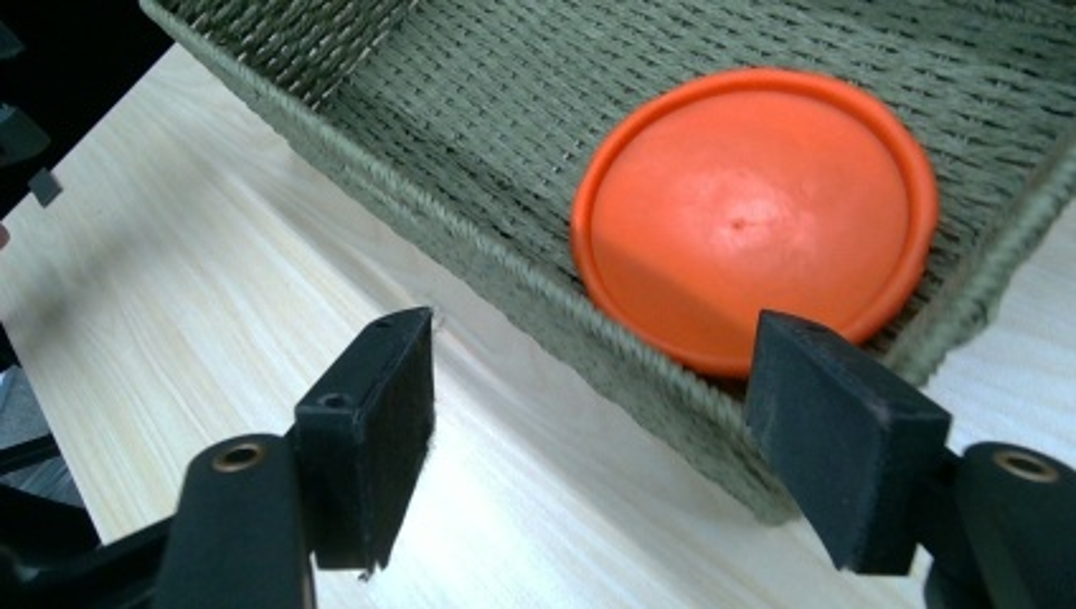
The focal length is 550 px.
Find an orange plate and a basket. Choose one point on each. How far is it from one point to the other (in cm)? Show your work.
Orange plate: at (757, 196), depth ≈ 24.6 cm
Basket: at (450, 102), depth ≈ 35.6 cm
Gap across the image ≈ 17.5 cm
Depth gap = 35.6 − 24.6 = 11.0 cm
Total distance = √(gap across the image² + depth gap²) = √(17.5² + 11.0²) = 20.7 cm
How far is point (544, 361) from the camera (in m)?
0.27
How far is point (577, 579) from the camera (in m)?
0.23
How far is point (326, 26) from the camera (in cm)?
35.7
